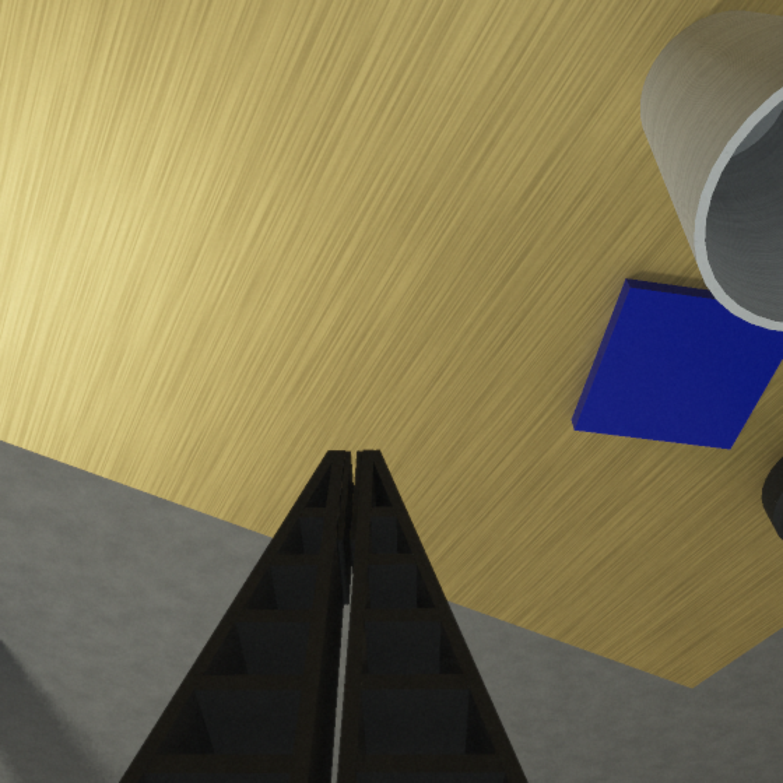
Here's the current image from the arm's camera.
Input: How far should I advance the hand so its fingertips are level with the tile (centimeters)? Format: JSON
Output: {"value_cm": 19.9}
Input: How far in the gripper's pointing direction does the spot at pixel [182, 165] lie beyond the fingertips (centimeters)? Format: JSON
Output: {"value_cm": 20.6}
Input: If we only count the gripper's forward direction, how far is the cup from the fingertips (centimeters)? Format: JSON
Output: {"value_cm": 11.6}
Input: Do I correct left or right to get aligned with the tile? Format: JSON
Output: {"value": "right"}
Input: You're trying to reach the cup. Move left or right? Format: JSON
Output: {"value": "right"}
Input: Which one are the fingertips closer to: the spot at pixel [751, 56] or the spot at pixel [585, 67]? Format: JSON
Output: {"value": "spot at pixel [751, 56]"}
